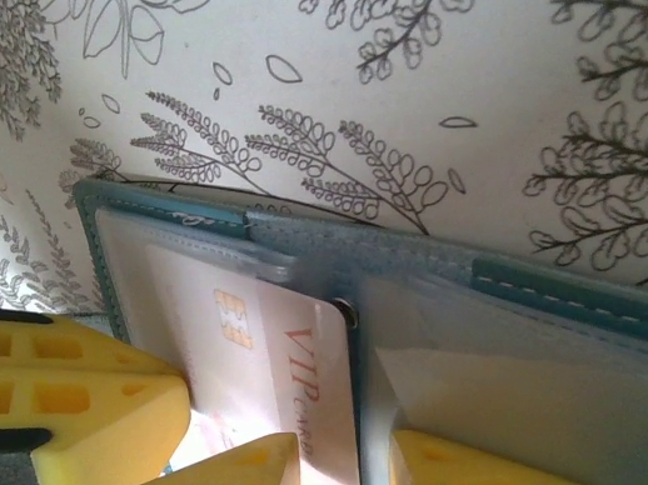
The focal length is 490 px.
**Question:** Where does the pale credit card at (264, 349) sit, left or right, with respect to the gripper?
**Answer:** left

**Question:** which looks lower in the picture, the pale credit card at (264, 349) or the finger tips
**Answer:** the finger tips

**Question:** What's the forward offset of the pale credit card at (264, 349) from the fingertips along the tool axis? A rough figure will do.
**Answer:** 1 centimeter

